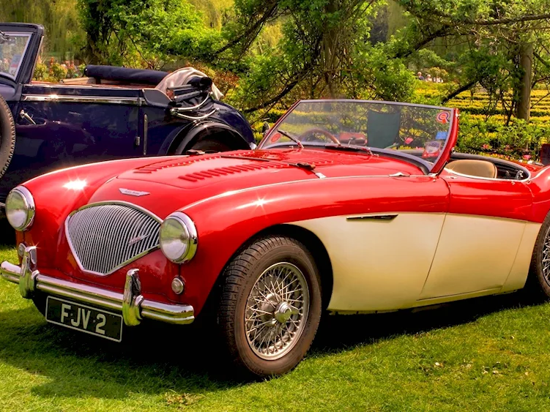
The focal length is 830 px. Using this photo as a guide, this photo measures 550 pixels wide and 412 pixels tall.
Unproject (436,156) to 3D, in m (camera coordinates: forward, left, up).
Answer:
(5.51, -1.08, 0.33)

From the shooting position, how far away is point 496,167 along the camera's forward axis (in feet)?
21.0

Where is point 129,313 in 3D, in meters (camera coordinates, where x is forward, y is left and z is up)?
(4.17, 0.73, -0.54)

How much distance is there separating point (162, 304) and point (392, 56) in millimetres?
9234

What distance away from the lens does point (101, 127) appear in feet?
26.9

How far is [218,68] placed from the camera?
1454cm

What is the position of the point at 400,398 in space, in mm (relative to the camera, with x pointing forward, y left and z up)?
(4284, -651, -1001)

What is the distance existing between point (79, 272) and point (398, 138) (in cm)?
240

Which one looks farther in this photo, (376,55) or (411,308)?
(376,55)

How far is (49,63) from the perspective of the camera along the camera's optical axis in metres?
24.2

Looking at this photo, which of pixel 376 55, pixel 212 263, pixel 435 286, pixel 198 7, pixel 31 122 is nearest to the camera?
pixel 212 263

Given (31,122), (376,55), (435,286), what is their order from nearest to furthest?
(435,286) → (31,122) → (376,55)

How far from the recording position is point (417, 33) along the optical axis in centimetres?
1269

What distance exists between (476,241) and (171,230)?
7.50 feet

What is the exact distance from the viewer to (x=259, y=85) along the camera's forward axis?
41.2 ft

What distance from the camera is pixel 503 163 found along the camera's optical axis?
6513mm

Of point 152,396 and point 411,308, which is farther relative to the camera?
point 411,308

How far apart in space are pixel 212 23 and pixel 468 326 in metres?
21.1

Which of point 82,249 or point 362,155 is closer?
point 82,249

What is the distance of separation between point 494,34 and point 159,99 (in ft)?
14.4

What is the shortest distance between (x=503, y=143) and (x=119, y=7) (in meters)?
8.00

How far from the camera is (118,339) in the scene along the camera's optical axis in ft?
14.1

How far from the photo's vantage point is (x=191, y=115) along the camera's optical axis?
29.1 ft
